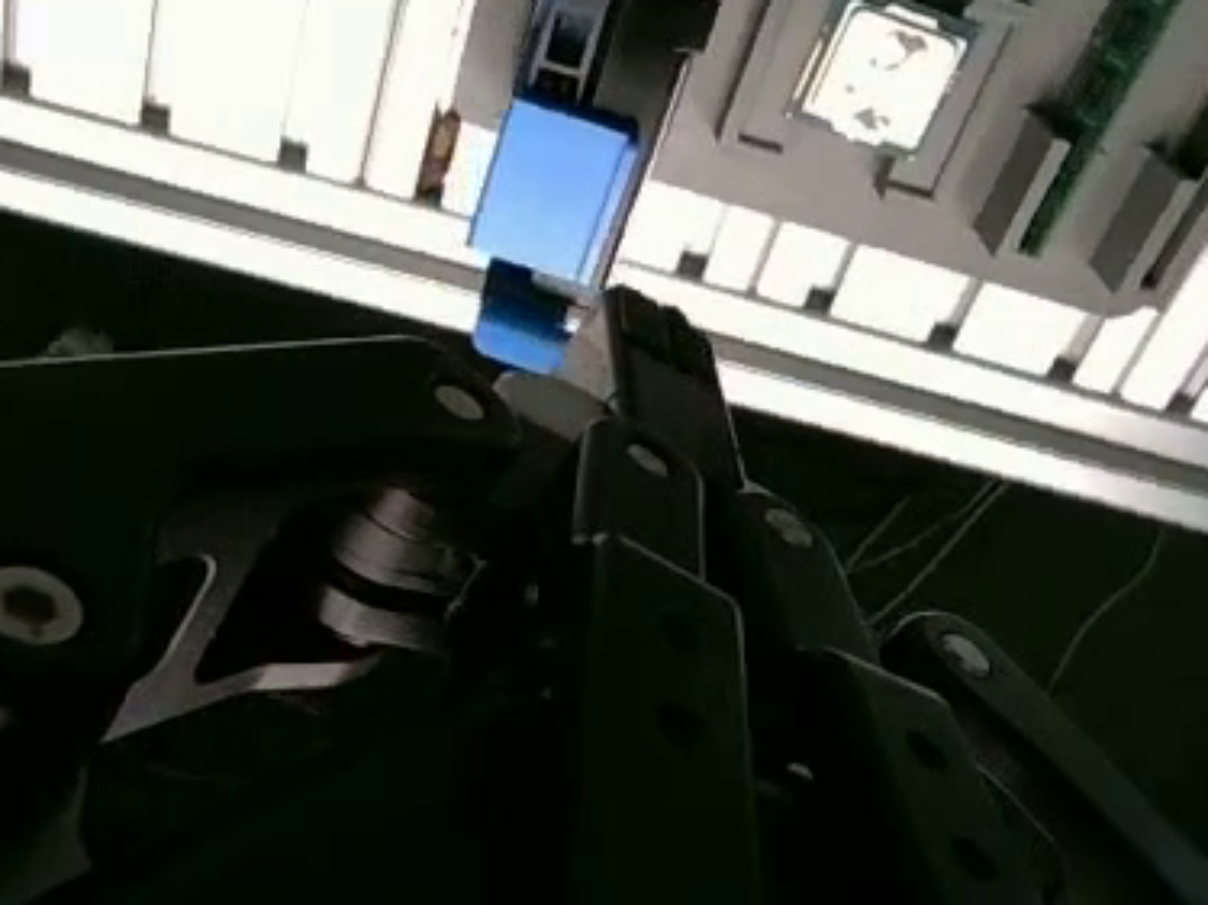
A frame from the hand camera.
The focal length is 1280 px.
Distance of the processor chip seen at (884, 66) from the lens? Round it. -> approximately 13 inches
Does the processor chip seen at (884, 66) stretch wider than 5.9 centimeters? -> no
